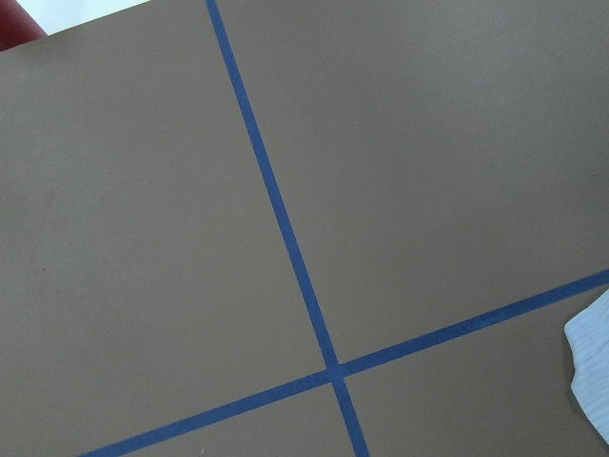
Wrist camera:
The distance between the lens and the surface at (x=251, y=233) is 37 centimetres.
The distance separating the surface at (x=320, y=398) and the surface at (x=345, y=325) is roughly 6 centimetres.
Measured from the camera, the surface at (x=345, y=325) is 35 centimetres away.
